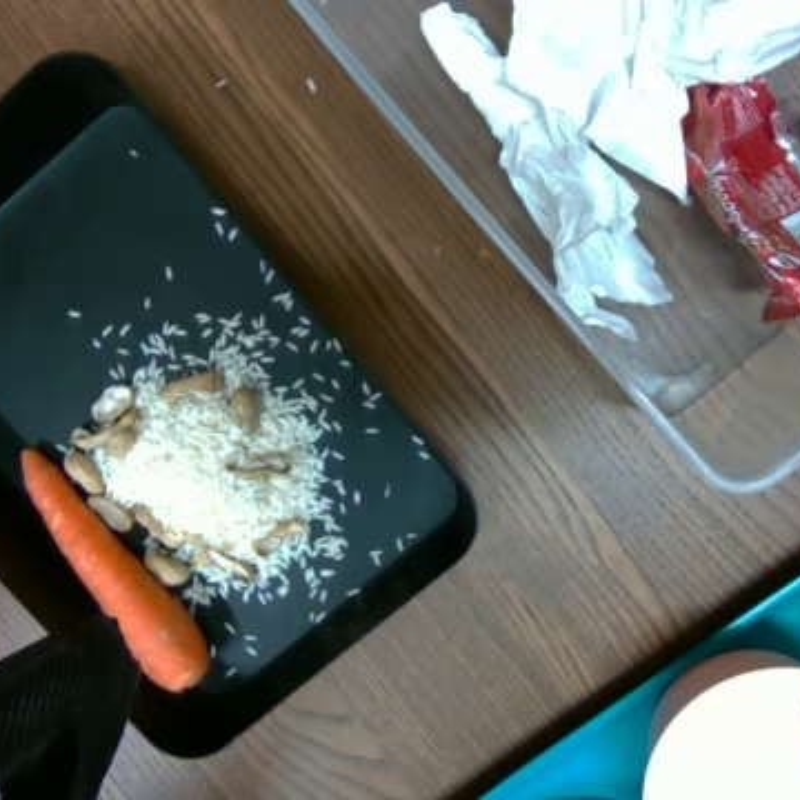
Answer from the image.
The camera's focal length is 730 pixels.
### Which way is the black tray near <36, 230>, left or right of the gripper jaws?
Left.

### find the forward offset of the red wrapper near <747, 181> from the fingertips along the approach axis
0.249m.

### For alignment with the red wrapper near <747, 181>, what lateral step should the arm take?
Right by 0.116m.

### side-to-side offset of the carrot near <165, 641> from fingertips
Left by 0.141m.

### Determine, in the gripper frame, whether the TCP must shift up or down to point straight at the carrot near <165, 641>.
Down.

